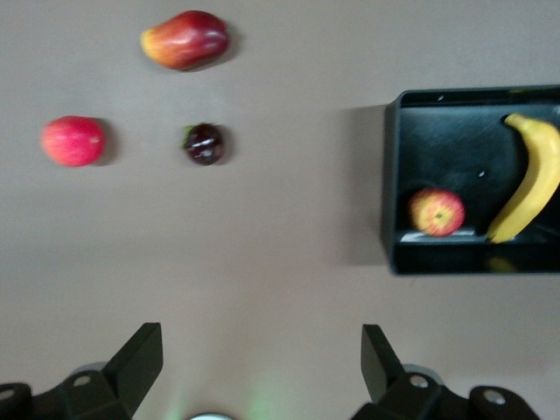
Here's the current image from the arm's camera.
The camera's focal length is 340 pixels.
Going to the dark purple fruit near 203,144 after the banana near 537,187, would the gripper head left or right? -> left
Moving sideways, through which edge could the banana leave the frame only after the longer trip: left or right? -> left
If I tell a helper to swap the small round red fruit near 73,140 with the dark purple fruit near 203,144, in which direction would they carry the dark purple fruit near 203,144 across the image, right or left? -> left
